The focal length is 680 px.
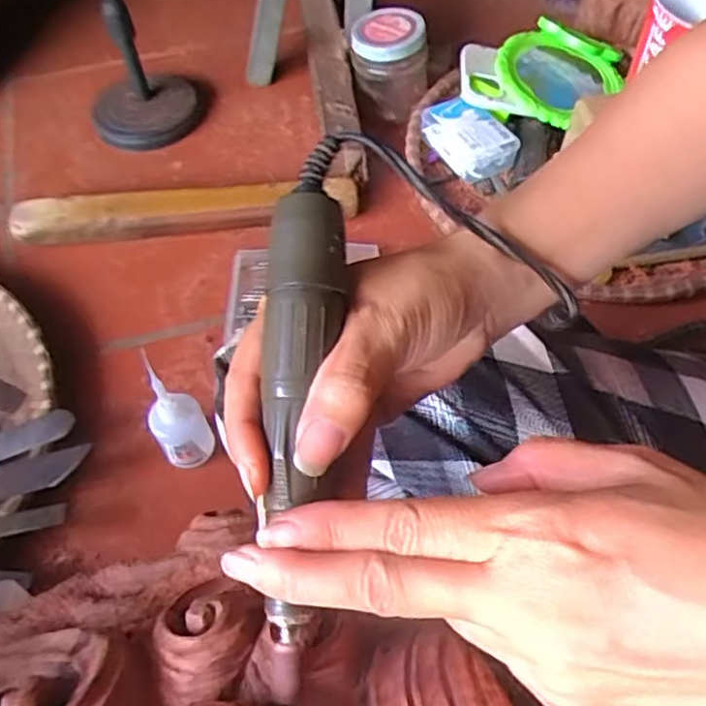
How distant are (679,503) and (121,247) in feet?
1.724

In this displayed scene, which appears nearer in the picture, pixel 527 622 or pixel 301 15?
pixel 527 622

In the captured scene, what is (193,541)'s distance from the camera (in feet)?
0.921

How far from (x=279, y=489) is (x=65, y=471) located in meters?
0.294

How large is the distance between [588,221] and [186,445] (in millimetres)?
302

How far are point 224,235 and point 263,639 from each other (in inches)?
16.92

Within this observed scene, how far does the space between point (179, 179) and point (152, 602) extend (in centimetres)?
47.0

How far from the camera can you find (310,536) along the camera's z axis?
0.696 feet

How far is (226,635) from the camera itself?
23.2 centimetres

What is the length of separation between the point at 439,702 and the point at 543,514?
2.96 inches

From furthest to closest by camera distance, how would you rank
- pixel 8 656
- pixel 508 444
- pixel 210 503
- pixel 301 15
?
pixel 301 15, pixel 210 503, pixel 508 444, pixel 8 656

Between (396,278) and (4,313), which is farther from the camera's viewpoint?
(4,313)

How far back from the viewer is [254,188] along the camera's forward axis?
0.599 m

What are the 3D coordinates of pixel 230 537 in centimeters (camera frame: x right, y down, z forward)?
(-5.0, 7.6, 27.9)

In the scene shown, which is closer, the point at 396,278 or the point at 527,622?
the point at 527,622

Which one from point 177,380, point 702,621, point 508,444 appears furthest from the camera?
point 177,380

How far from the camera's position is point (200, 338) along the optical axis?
553 millimetres

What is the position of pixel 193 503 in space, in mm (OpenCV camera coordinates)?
(-112, 106, 479)

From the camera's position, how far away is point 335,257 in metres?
0.237

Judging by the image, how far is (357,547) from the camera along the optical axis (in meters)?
0.211

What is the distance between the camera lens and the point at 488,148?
0.606m

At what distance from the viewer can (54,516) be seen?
1.441ft

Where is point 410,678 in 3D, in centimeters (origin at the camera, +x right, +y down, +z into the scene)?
(1.9, 10.8, 22.7)
